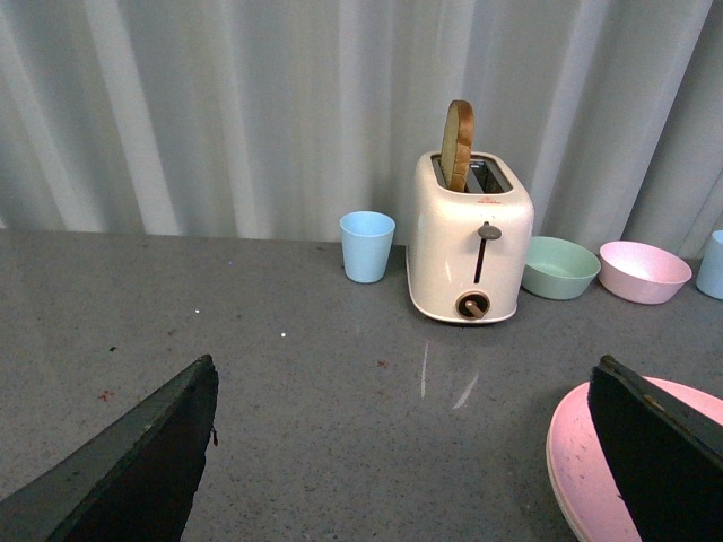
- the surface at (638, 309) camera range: 61 cm.
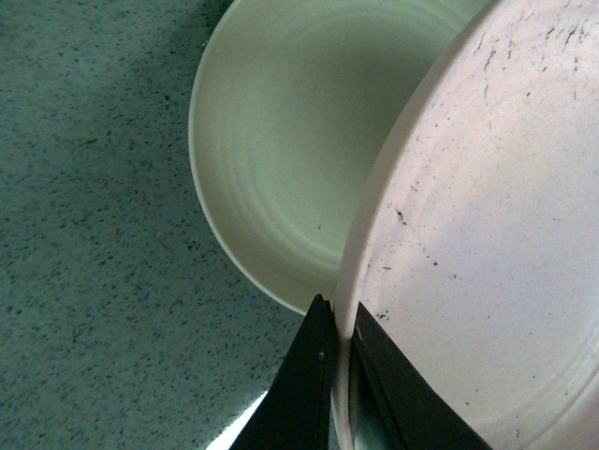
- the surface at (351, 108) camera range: 23 cm.
